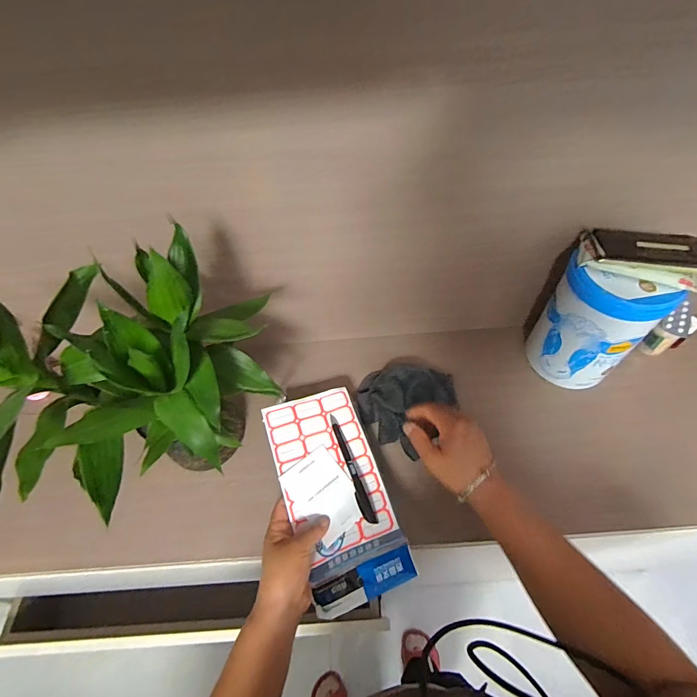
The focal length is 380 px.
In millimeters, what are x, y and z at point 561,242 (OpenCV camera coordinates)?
(286, -141, 511)

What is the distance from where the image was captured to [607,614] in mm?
335

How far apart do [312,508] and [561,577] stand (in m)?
0.274

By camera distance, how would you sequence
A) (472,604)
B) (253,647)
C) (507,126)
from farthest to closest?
(472,604) → (507,126) → (253,647)

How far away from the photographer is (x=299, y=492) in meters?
0.467

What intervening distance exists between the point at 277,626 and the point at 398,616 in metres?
0.989

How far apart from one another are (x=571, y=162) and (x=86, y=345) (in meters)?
0.536

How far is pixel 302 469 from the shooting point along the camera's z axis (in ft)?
1.567

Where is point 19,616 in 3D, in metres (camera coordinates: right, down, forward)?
(-0.698, 0.569, 0.796)

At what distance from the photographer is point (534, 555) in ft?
1.225

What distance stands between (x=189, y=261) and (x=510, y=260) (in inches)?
16.06

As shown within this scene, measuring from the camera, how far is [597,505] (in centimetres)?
50.8

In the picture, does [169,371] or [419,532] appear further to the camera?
[419,532]

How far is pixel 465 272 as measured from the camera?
551 mm

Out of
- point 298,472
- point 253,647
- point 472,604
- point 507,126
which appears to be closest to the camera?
point 253,647

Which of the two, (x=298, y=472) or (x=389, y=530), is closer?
(x=389, y=530)

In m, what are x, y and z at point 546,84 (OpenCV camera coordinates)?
(0.191, -0.253, 0.373)

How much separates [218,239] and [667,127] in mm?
528

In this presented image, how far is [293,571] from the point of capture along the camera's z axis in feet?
1.275

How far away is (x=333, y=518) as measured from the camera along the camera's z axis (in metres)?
0.455

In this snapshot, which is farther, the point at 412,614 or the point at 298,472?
the point at 412,614

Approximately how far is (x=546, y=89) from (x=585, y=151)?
0.098 m

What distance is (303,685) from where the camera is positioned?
103.1 cm
